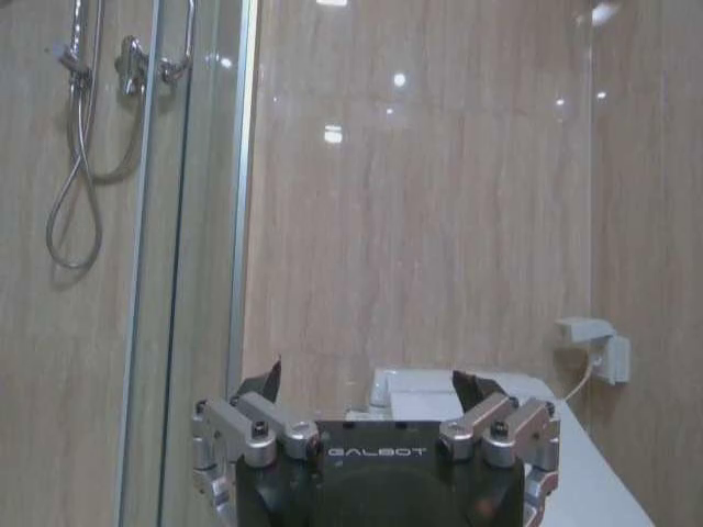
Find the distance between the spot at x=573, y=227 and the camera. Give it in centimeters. 118 centimeters.
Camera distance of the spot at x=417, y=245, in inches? 45 inches.
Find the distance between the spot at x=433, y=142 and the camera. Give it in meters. 1.16 meters.
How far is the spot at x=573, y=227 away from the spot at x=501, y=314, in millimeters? 332 millimeters.
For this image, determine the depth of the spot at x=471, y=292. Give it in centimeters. 114 centimeters.
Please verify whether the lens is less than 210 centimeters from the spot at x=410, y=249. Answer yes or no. Yes.
